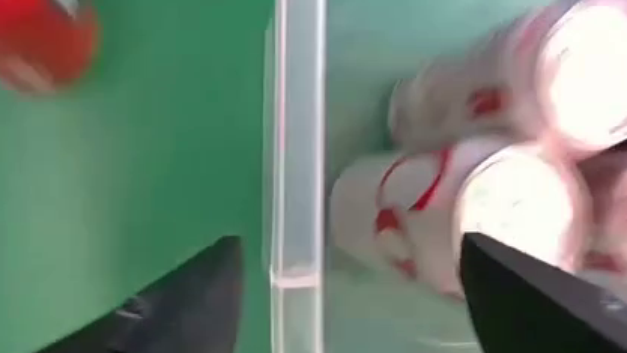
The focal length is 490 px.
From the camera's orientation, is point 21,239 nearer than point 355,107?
Yes

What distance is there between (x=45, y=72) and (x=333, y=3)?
15.5 centimetres

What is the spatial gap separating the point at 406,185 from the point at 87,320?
174 mm

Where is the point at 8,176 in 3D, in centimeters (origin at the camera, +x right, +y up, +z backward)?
(-14.7, 0.0, -23.4)

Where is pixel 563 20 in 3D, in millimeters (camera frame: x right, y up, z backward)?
(88, 55, -171)

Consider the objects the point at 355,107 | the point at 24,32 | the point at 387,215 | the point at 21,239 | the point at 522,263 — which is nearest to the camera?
the point at 522,263

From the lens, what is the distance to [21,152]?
0.24 m

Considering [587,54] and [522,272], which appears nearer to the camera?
[522,272]

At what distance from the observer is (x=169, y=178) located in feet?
0.84

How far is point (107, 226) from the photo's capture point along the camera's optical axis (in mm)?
247

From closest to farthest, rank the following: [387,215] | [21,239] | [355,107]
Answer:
[387,215]
[21,239]
[355,107]

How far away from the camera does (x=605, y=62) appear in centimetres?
17.3

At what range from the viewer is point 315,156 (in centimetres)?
12.6

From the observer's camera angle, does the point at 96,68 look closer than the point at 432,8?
Yes

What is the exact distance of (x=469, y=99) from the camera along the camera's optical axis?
197 mm

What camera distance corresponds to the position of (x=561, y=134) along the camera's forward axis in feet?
0.56

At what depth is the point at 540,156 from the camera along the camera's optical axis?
0.17m

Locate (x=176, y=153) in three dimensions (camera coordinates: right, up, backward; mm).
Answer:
(-72, 12, -257)

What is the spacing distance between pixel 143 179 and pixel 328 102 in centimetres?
10.9

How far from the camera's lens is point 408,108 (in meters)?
0.25

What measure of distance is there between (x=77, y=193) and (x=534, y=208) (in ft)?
0.68

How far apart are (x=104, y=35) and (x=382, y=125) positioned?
15.7cm

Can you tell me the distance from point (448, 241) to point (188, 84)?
0.16 m
